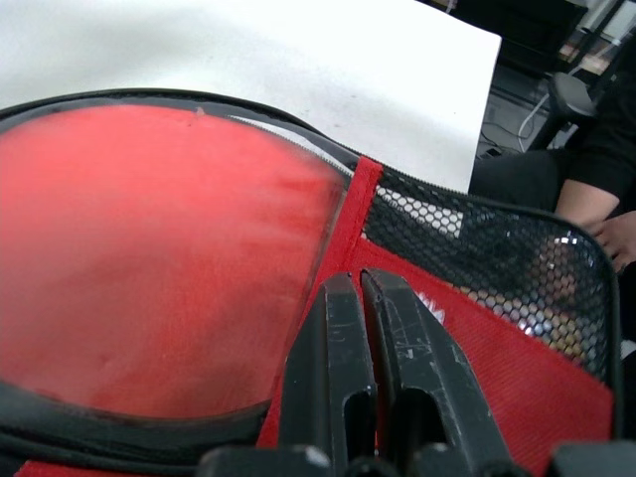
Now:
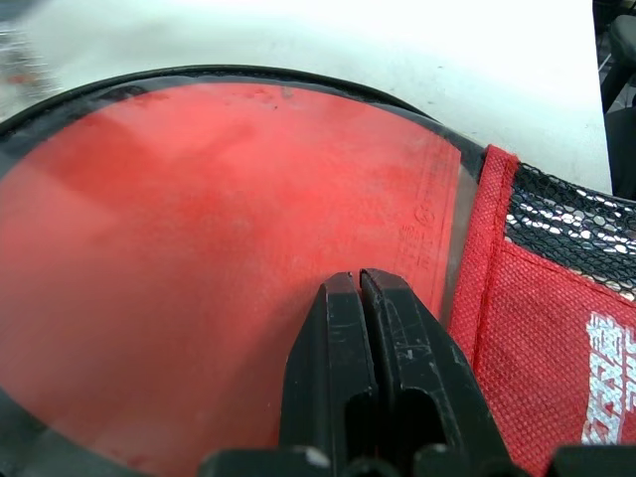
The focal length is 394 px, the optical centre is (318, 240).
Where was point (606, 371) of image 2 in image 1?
hidden
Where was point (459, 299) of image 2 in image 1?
hidden
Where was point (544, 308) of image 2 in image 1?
hidden
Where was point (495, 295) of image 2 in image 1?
hidden
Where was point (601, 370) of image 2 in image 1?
hidden
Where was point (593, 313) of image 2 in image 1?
hidden
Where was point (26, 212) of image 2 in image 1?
out of view
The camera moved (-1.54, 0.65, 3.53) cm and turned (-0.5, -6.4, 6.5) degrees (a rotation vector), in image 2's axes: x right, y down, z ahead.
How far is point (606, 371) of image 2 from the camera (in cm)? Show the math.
Same point in image 1: hidden, so can't triangulate
Estimated depth ≈ 9.9 cm
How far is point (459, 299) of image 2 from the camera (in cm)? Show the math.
Same point in image 1: hidden, so can't triangulate
Estimated depth ≈ 10.9 cm
